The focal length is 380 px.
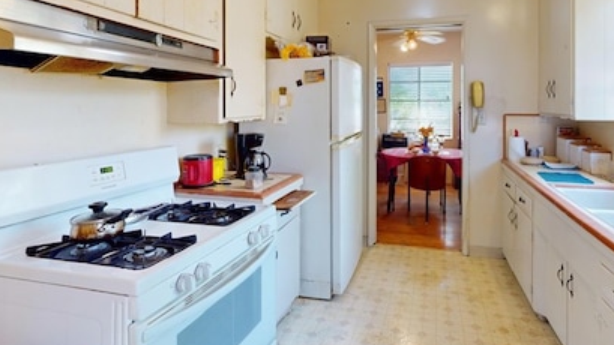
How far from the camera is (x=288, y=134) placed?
2.67 meters

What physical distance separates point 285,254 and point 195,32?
1357mm

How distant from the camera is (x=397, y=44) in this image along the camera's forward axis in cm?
684

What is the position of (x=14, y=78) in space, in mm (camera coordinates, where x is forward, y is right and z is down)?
(1450, -998, -330)

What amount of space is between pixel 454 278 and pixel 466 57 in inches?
75.8

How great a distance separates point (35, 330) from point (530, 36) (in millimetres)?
3680

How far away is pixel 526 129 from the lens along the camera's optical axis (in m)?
3.17

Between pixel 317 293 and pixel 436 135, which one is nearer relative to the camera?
pixel 317 293

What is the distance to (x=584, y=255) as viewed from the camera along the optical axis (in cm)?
149

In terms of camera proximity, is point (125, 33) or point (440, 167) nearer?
point (125, 33)

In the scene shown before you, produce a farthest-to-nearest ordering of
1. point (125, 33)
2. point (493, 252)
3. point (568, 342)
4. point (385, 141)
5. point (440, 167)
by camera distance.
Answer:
point (385, 141), point (440, 167), point (493, 252), point (568, 342), point (125, 33)

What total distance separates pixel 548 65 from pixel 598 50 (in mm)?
584

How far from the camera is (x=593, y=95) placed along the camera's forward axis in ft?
7.33

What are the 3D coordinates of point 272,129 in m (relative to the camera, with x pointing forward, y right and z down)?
(2.70, -0.22, -0.30)

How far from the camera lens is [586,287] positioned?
4.96ft

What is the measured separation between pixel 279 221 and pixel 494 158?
215 cm

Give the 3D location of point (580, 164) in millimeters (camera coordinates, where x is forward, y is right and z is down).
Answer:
(2593, 2017, -60)

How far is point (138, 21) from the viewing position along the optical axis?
1.52m

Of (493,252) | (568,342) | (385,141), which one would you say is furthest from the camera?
(385,141)

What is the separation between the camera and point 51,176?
1447 mm

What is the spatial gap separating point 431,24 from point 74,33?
297 centimetres

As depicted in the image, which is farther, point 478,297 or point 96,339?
point 478,297

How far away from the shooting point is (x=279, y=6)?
2.87 metres
